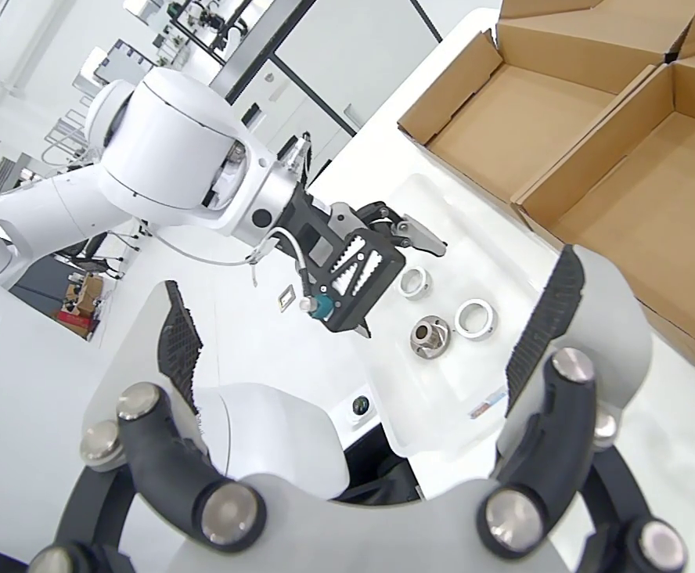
**Question:** How far does the camera sit from pixel (649,483)?
**Answer:** 11.1 inches.

**Question:** Please estimate how far pixel (324,494) lies from pixel (28,64).
**Answer:** 275.1 inches.

**Question:** What's the distance from my viewpoint to pixel (640,92)?
**Answer:** 13.6 inches.

**Question:** what depth is pixel (499,308) at
**Answer:** 17.2 inches.

**Question:** which is deeper pixel (48,66) or pixel (356,483)
**Answer:** Pixel (48,66).

**Question:** How far from the camera would you say pixel (28,64) is?
**Answer:** 194.1 inches.

**Question:** If I'm looking through this camera, how far away is pixel (324,494)?
**Answer:** 19.6 inches.

